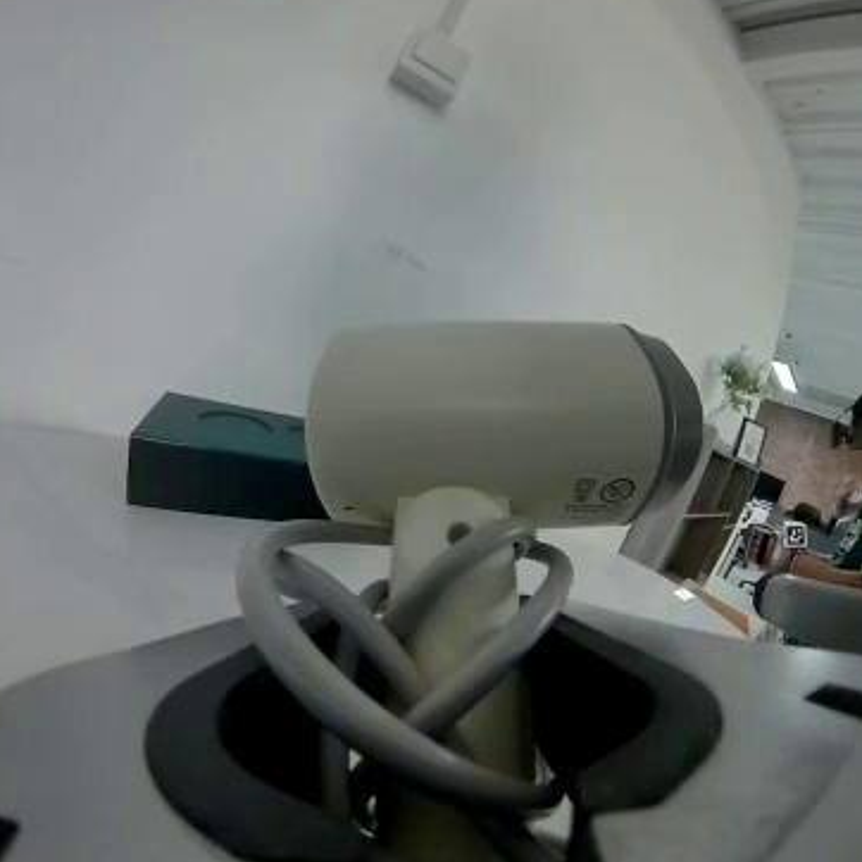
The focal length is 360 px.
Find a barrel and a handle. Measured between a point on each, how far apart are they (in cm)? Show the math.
Barrel: at (494, 420), depth ≈ 10.2 cm
Handle: at (458, 625), depth ≈ 8.9 cm
Difference across the image ≈ 5.6 cm
Depth difference = 10.2 - 8.9 = 1.3 cm
Straight-line distance = sqrt(difference across the image^2 + depth difference^2) = sqrt(5.6^2 + 1.3^2) = 5.7 cm
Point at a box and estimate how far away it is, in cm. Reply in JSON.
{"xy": [225, 456], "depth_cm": 29.7}
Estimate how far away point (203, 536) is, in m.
0.28
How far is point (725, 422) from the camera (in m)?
1.24
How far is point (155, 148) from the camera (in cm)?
28.0
